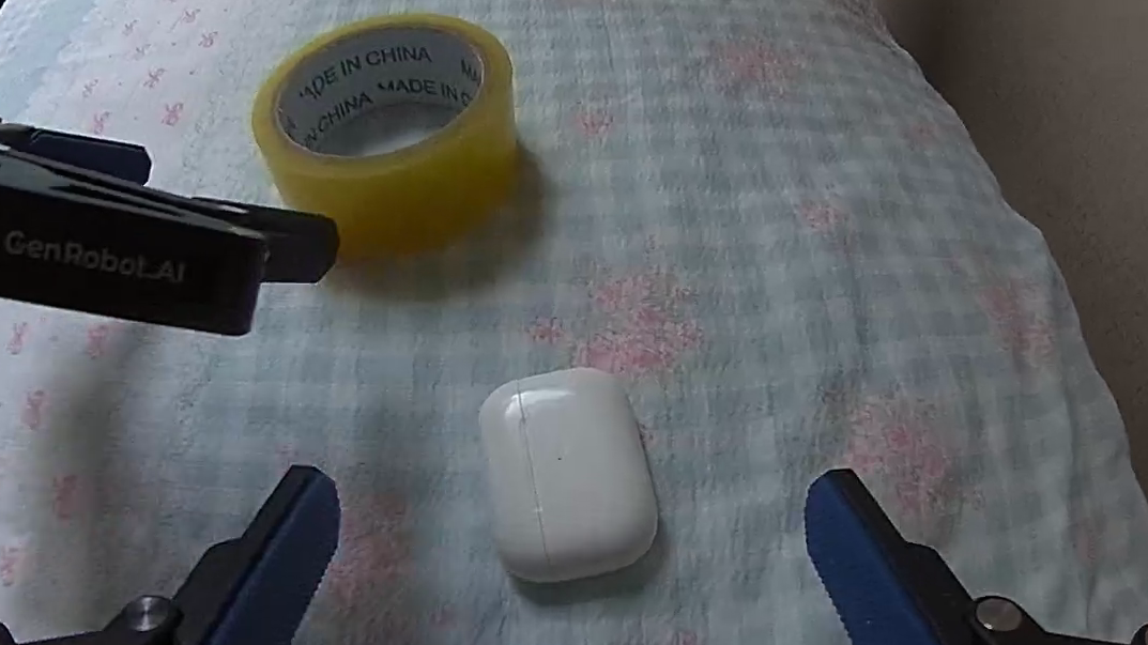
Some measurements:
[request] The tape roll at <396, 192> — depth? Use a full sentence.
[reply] The scene depth at the tape roll at <396, 192> is 20.1 centimeters.
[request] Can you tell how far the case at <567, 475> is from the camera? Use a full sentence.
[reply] From the lens, the case at <567, 475> is about 16.8 centimeters away.
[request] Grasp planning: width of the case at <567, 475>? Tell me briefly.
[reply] The case at <567, 475> is roughly 4.3 centimeters across.
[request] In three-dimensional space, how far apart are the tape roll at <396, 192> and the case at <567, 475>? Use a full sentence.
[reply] The 3D distance between the tape roll at <396, 192> and the case at <567, 475> comes to 10.2 centimeters.
